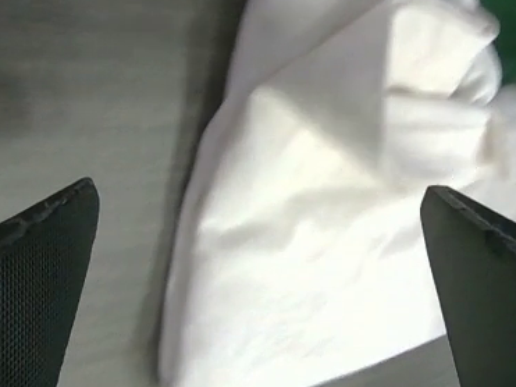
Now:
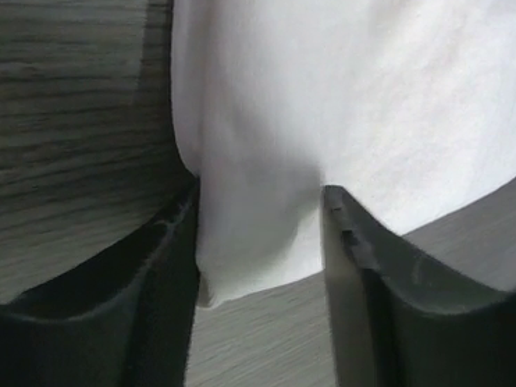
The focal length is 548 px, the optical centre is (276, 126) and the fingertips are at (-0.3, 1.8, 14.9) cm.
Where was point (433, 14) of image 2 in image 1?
[338, 260]
